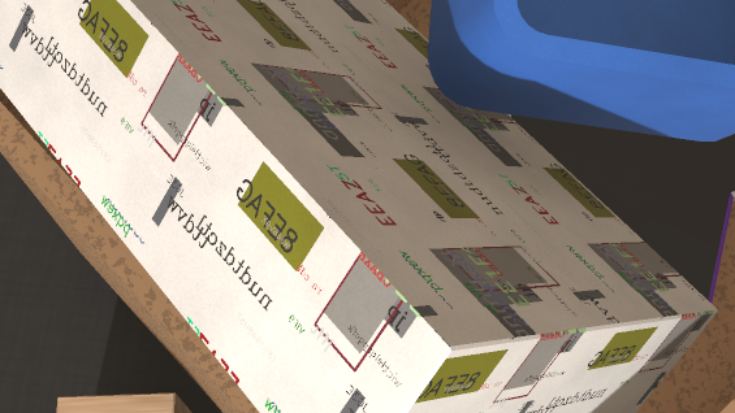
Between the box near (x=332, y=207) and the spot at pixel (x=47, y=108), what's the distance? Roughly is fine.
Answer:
5 inches
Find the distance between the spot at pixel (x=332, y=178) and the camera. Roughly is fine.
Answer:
14 inches
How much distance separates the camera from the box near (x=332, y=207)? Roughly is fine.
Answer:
13 inches
